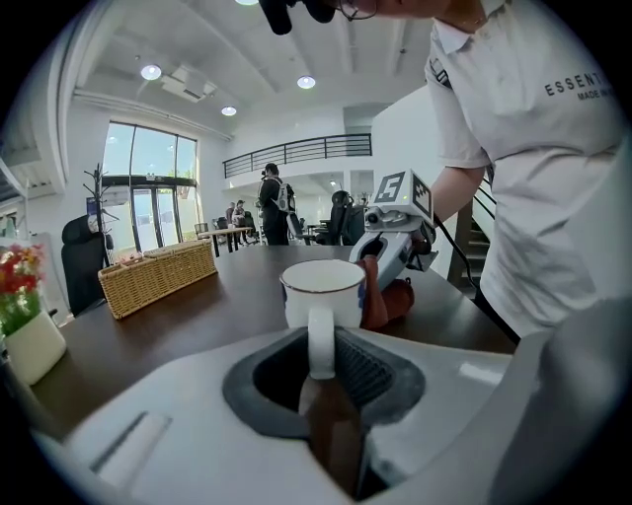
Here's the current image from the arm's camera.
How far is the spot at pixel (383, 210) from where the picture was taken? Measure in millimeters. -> roughly 214 mm
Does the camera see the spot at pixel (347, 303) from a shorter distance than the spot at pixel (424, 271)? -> yes
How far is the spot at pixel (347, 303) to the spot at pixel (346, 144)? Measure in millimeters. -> roughly 5386 mm
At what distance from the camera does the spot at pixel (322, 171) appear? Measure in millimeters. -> roughly 4520 mm
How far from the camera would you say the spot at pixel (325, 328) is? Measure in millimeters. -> roughly 98 mm
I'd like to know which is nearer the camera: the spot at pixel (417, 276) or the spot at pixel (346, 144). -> the spot at pixel (417, 276)
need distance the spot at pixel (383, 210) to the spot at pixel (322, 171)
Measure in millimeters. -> roughly 5062 mm
